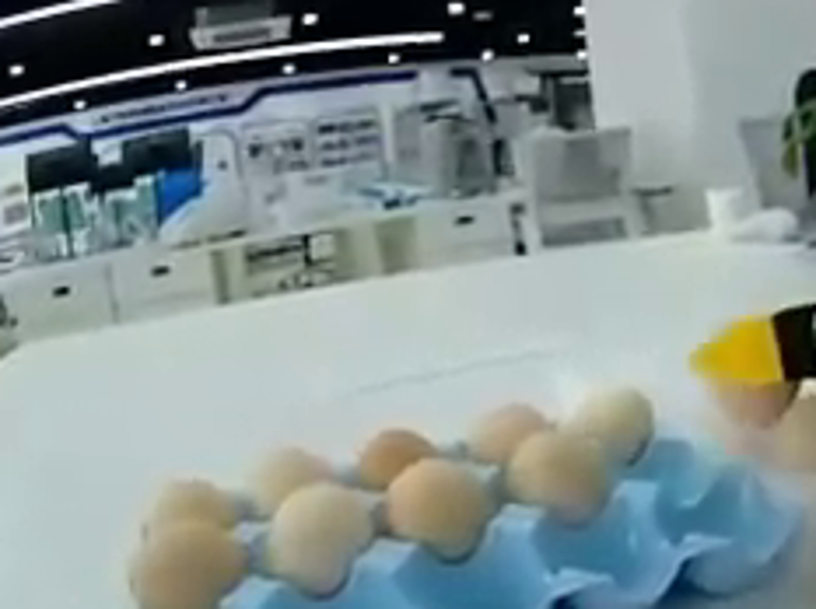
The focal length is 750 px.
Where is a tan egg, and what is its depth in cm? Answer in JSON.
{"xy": [439, 498], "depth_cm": 26.1}
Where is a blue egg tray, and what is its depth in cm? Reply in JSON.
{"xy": [586, 579], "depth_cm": 22.2}
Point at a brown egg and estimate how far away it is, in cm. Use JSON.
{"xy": [313, 544], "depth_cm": 24.5}
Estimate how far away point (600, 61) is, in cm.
417.1
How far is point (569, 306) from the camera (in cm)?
82.8
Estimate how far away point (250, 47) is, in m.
5.46
